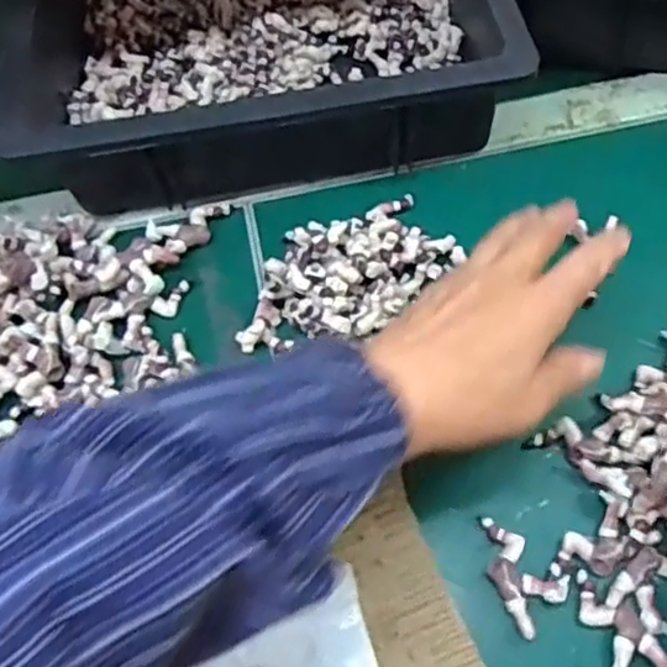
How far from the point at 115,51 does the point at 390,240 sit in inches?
10.23

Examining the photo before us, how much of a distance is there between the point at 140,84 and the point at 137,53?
56 mm

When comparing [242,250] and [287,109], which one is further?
[242,250]

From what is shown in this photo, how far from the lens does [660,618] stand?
380mm

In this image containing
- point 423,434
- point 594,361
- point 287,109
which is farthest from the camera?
point 287,109

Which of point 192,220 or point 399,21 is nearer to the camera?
point 192,220

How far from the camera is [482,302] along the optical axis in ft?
1.120

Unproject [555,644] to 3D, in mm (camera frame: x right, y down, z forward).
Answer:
(109, 150, 390)

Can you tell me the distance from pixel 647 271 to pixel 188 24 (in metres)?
0.375

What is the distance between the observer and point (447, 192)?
19.46 inches

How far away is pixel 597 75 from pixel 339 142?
0.193 m

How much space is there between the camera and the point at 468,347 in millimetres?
327

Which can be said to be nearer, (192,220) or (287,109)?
(287,109)

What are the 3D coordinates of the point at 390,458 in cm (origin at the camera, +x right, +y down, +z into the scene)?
(2.3, 4.8, 30.6)

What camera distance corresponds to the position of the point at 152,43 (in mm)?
563

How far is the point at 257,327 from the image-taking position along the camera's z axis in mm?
462

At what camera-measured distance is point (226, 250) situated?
0.500 m

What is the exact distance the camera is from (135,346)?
0.464m

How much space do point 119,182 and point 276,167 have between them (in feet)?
0.357

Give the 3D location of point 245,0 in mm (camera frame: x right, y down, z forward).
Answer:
(-66, -245, 551)

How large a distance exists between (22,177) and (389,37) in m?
0.272

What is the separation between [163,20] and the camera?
569 mm

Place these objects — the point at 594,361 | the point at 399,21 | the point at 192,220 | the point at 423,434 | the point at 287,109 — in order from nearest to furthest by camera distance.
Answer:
the point at 423,434 → the point at 594,361 → the point at 287,109 → the point at 192,220 → the point at 399,21
